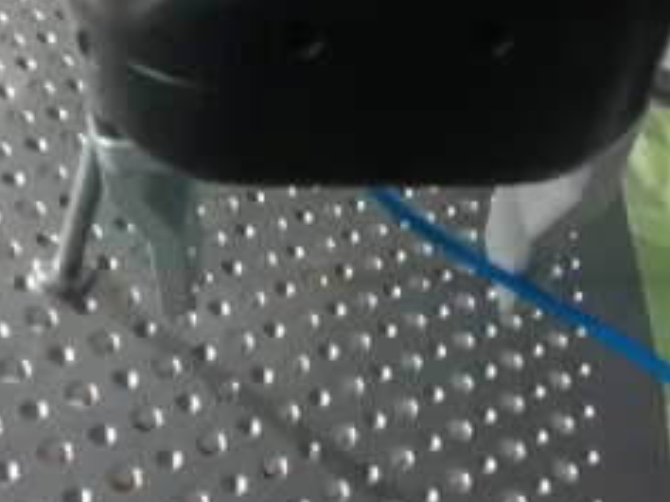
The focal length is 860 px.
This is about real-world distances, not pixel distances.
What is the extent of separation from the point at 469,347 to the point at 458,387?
1.8cm

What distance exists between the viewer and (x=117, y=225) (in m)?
0.298

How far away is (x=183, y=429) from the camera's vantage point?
251 millimetres

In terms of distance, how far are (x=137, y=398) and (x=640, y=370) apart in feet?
0.672

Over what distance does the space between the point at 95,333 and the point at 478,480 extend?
0.132 metres

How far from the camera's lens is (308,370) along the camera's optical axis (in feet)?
0.934

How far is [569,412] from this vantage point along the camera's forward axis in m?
0.320

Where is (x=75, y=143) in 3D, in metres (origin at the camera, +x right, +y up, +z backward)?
(-0.096, 0.040, -0.313)

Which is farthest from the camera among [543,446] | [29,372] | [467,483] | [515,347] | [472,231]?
[472,231]

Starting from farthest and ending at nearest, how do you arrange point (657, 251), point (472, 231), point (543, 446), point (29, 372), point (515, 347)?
1. point (657, 251)
2. point (472, 231)
3. point (515, 347)
4. point (543, 446)
5. point (29, 372)

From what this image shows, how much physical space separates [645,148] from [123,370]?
12.78 inches

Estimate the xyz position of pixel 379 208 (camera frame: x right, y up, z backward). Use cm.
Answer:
(1.8, 1.7, -35.4)

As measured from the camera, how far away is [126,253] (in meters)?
0.285

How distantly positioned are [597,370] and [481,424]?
0.068 m

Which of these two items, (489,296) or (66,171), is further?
(489,296)

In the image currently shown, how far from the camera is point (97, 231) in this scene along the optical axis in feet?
0.948

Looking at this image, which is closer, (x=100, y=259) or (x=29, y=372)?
(x=29, y=372)

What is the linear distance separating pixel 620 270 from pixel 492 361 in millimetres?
102

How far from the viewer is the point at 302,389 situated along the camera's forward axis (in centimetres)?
27.8

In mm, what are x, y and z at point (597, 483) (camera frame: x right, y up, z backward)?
(90, -80, -303)

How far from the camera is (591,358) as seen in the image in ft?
1.131

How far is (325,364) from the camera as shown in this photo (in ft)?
0.947

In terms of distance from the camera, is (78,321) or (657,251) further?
(657,251)
